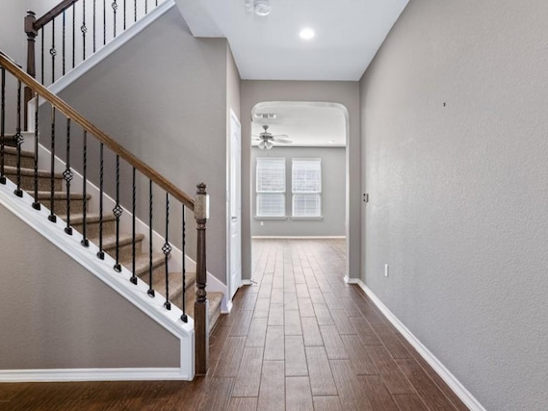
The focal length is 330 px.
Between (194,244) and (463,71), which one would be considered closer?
(463,71)

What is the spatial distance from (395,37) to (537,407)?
289 centimetres

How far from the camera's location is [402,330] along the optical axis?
9.31ft

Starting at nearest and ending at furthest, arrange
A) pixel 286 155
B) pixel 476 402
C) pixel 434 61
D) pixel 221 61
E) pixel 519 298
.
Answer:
1. pixel 519 298
2. pixel 476 402
3. pixel 434 61
4. pixel 221 61
5. pixel 286 155

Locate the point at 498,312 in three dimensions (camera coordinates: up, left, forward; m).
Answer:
(-0.51, -1.07, 1.60)

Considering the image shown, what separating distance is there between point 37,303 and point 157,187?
157cm

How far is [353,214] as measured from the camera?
446 centimetres

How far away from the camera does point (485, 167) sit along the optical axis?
1.71 m

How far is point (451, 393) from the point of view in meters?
1.97

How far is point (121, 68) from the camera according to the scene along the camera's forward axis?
342cm

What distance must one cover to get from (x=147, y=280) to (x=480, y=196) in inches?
94.8

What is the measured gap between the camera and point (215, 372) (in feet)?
7.23

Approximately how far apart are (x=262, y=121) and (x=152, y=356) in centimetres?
553

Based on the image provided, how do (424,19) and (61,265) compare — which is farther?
(424,19)

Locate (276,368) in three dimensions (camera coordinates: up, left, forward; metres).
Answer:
(-1.10, -0.02, 2.26)

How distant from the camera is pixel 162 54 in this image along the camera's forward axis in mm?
3401

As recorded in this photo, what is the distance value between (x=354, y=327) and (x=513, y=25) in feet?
7.95

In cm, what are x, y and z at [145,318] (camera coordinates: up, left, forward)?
(-70, 80, 207)

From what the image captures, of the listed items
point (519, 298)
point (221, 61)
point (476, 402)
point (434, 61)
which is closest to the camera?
point (519, 298)

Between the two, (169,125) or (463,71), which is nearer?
(463,71)

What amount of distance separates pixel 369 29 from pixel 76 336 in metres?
3.45

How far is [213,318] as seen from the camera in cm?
288

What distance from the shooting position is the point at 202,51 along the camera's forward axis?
3.38 meters
